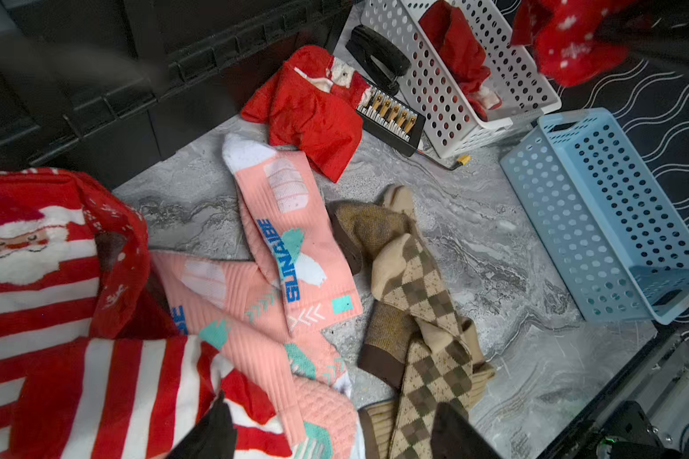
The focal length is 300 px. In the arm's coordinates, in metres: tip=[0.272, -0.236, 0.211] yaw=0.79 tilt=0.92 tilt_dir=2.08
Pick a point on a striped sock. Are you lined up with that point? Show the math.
Striped sock: at (108, 392)
Going straight down, the gripper lands at: (268, 404)
Offset right in the image ≈ -0.099 m
Offset up in the image ≈ 0.008 m
Image right, in the arm's axes = (cos(yaw), sin(yaw)) = (cos(0.79), sin(0.79)) = (0.704, 0.710)
Image up, in the arm's axes = (-sin(yaw), cos(yaw)) = (-0.710, 0.704)
Move = offset right × image right + offset up × image up = -0.099 × (0.704, 0.710) + 0.008 × (-0.710, 0.704) = (-0.075, -0.065) m
Target = tip + move = (0.272, -0.236) + (-0.075, -0.065) = (0.197, -0.301) m
Distance to move = √((-0.075)² + (-0.065)²) = 0.099 m
Lined up (within 0.02 m)? 0.099 ≥ 0.02, so no
